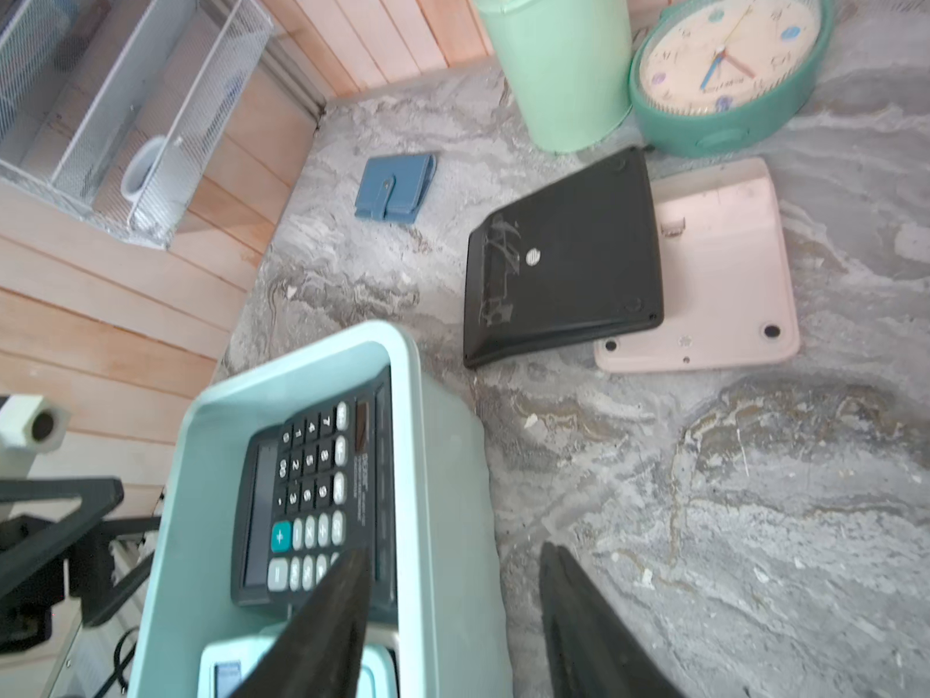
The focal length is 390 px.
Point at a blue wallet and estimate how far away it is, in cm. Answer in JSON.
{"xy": [396, 175], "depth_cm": 47.8}
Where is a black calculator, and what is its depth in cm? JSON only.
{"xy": [315, 505], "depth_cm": 26.1}
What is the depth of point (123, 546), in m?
0.280
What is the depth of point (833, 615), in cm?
20.1
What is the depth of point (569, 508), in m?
0.280
